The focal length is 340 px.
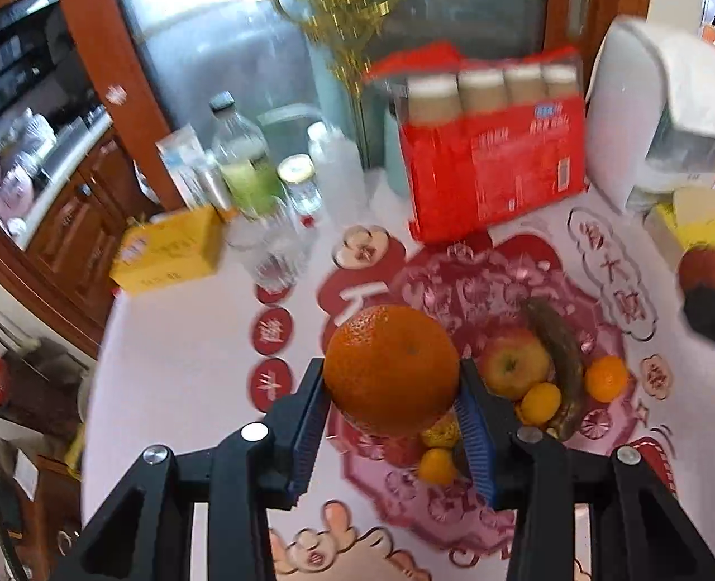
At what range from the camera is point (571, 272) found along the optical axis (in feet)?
1.22

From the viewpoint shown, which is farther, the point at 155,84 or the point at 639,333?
the point at 155,84

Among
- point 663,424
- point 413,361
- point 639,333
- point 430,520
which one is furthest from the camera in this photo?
point 639,333

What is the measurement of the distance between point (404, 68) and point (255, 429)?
0.36 m

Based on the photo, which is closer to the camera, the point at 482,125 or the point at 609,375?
the point at 609,375

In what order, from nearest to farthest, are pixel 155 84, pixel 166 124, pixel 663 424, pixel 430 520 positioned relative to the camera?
pixel 430 520
pixel 663 424
pixel 155 84
pixel 166 124

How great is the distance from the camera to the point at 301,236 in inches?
18.73

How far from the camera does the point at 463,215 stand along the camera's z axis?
387 millimetres

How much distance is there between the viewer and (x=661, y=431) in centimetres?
24.1

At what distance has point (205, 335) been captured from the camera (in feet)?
1.34

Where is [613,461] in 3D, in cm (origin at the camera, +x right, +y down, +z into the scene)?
(6.0, 4.2, 5.7)

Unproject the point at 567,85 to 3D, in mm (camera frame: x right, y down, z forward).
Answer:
(266, -266, 324)

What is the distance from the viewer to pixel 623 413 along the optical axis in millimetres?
217

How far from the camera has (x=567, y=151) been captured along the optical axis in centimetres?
37.1

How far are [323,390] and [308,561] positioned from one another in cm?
27.0

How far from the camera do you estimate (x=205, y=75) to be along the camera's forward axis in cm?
40.4

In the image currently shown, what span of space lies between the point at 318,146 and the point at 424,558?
47.1 centimetres

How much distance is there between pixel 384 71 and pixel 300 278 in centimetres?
26.6

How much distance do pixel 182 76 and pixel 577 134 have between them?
0.58 metres

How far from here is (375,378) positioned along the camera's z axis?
99 millimetres

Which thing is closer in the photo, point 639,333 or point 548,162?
point 639,333

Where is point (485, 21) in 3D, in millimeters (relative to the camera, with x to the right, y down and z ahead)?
(173, -385, 354)

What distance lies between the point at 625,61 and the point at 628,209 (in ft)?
0.75
